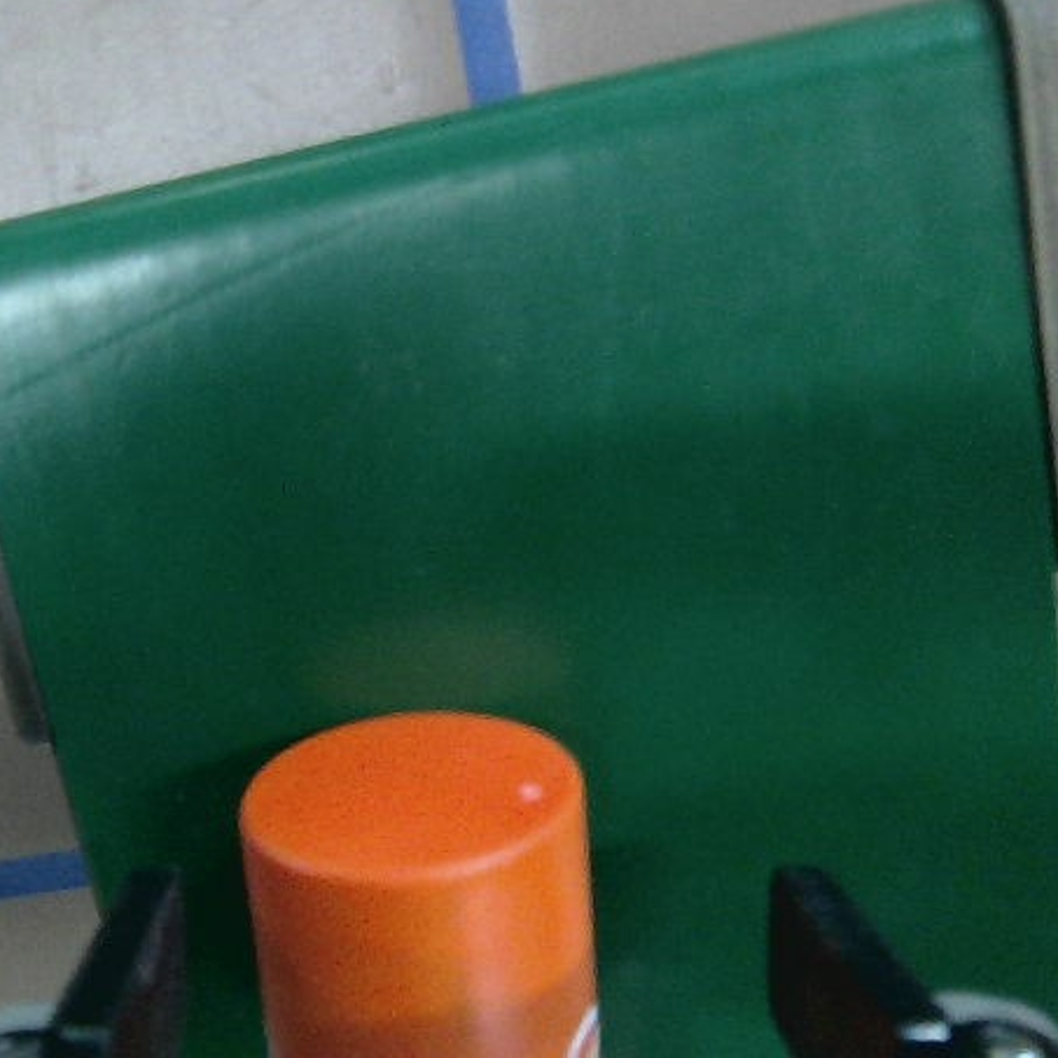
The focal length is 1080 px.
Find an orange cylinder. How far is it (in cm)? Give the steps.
Location: (416, 846)
Endpoints: (251, 896), (587, 881)
Size in the image = √((587 − 251)² + (896 − 881)²) = 336 px
Actual size ≈ 4.4 cm
Distance = focal length × actual size / size in the image = 1080 × 4.4 / 336 = 14.1 cm
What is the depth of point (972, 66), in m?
0.14
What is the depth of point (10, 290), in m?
0.16
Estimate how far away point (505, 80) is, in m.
0.21
